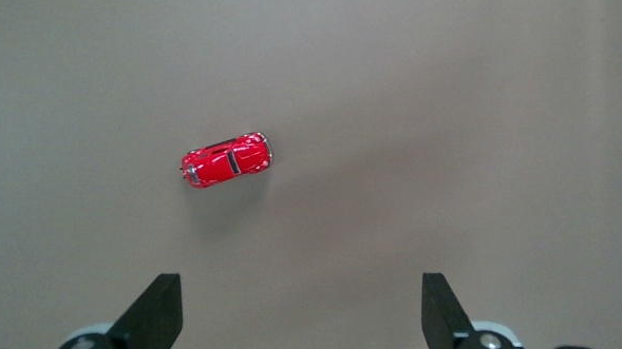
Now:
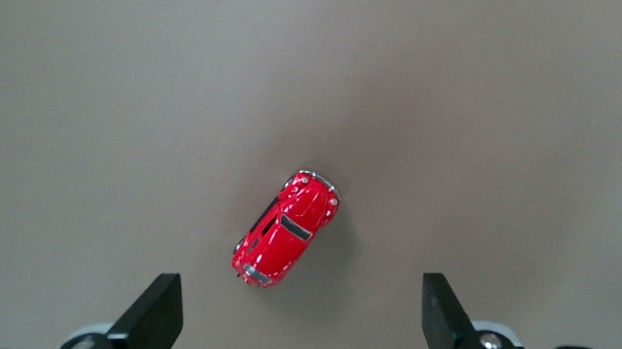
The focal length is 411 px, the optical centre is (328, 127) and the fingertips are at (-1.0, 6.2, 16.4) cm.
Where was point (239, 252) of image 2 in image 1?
[191, 155]
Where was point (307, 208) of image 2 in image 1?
[248, 156]
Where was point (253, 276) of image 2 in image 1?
[190, 175]
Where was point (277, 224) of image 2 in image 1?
[224, 153]
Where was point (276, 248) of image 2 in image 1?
[214, 167]
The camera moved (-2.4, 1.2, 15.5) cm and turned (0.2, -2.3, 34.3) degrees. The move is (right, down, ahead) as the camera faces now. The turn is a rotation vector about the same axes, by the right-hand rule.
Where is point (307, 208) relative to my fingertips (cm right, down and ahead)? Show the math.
Match in image 1: (248, 156)
Lens distortion: small, but the shift is too small to rely on once the turn is undone
Depth by eye ≈ 32.4 cm
Right of the camera = (x − centre x) × depth ÷ focal length = (307 − 328) × 32.4 ÷ 411 = -1.7 cm
Down from the camera = (y − centre y) × depth ÷ focal length = (208 − 127) × 32.4 ÷ 411 = 6.4 cm
Offset = (right, down, depth) − fingertips = (-1.7, 6.4, 32.4) − (-1.0, 6.2, 16.4) = (-0.7, 0.2, 16.0) cm
Between the fingers? no
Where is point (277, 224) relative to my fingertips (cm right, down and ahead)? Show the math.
Match in image 1: (224, 153)
Lens distortion: small
With the camera's turn undone = (224, 153) rotated by (-0.2, 2.3, -34.3) degrees = (273, 203)
Parallax in y = 203 − 224 = -21 px
Pixels from centre = 203 − 127 = 76 px
Depth = (focal length × move down − pixels from centre × move ahead) ÷ parallax = (411 × 1.2 − 76 × 15.5) ÷ (-21) = (493.2 − 1178) ÷ (-21) = -684.8 ÷ (-21) = 32.6 cm
Right of the camera = (x − centre x) × depth ÷ focal length = (277 − 328) × 32.6 ÷ 411 = -4.0 cm
Down from the camera = (y − centre y) × depth ÷ focal length = (224 − 127) × 32.6 ÷ 411 = 7.7 cm
Offset = (right, down, depth) − fingertips = (-4.0, 7.7, 32.6) − (-1.0, 6.2, 16.4) = (-3.0, 1.5, 16.2) cm
Between the fingers? no
